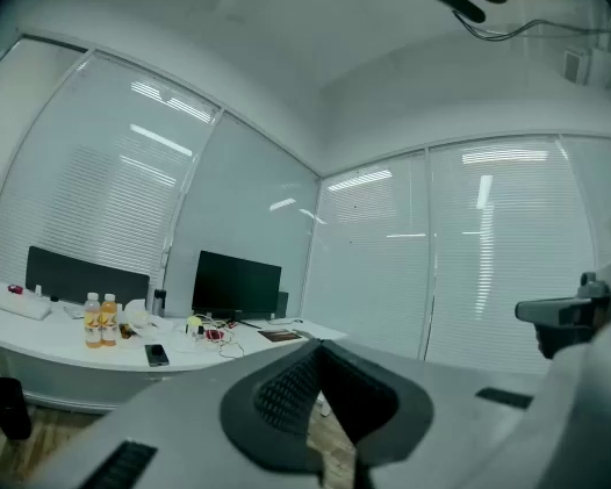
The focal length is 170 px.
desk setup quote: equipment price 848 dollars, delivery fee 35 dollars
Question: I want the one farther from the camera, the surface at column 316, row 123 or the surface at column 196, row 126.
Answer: the surface at column 316, row 123

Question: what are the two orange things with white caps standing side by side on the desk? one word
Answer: bottles

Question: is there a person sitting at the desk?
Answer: no, nobody is sitting at the desk.

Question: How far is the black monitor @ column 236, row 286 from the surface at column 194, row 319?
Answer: 0.35m

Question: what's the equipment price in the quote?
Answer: 848 dollars

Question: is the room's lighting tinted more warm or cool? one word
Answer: cool

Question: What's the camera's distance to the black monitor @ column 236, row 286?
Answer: 1.14m

